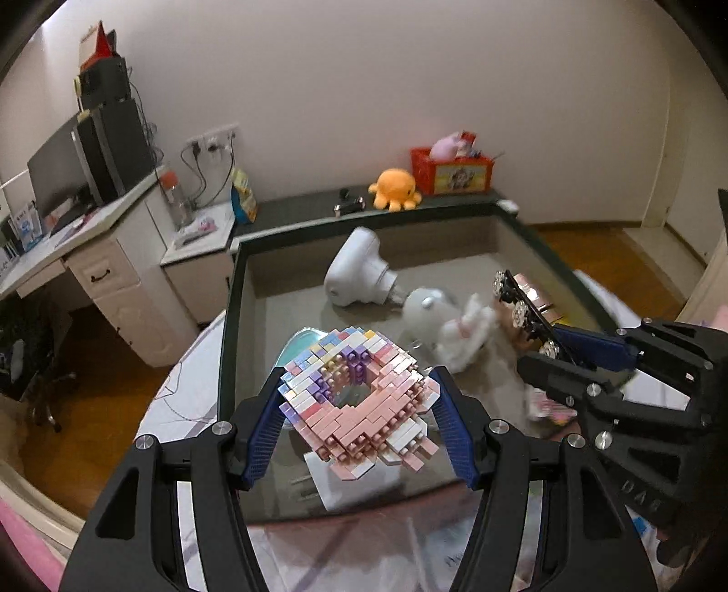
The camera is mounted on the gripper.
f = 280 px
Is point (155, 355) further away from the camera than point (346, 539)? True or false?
true
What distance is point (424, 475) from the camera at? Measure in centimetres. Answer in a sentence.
The depth at point (424, 475) is 14.4 cm.
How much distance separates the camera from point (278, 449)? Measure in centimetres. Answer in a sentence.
Relative to the camera, point (278, 449) sits at a depth of 16.3 cm.
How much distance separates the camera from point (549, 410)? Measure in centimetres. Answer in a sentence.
The estimated depth of point (549, 410) from the camera is 14.4 cm.
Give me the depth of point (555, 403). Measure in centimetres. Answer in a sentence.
The estimated depth of point (555, 403) from the camera is 14.4 cm.
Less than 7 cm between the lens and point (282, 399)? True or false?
false
